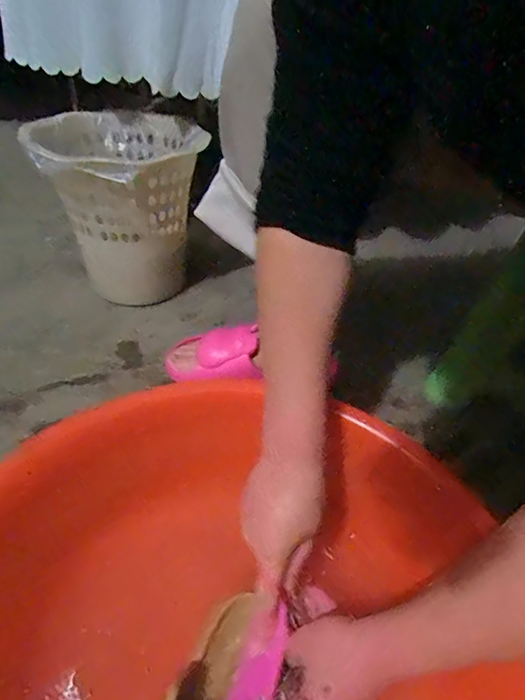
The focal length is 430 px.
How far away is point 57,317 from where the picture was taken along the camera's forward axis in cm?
75.7

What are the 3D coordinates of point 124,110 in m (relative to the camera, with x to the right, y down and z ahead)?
(-0.241, -0.419, 0.749)

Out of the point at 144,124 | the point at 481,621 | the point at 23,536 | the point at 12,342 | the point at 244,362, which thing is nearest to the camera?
the point at 481,621

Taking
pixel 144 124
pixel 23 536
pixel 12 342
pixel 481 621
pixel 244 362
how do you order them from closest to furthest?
1. pixel 481 621
2. pixel 23 536
3. pixel 244 362
4. pixel 12 342
5. pixel 144 124

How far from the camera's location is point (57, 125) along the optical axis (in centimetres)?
70.0

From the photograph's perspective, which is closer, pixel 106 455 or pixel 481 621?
pixel 481 621

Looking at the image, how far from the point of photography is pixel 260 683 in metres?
0.357

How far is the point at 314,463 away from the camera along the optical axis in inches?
15.02

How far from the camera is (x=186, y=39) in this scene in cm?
61.2

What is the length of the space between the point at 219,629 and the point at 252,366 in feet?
1.081

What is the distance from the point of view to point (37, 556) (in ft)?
1.296

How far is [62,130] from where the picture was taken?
709mm

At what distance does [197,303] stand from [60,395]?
28.4 centimetres

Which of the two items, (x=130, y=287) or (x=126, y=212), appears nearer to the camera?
(x=126, y=212)

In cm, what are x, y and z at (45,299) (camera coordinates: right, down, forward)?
(-37.0, -8.6, 73.0)

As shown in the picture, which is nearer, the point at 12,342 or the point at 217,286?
the point at 12,342

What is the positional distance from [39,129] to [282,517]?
0.680 m

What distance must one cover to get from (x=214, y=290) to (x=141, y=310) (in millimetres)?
141

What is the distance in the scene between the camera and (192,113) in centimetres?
76.9

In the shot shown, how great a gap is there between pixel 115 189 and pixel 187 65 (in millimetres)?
222

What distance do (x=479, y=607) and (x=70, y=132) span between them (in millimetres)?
833

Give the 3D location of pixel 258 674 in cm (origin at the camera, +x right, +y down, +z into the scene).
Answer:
(-0.4, 27.5, 36.2)

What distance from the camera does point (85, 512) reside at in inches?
16.62
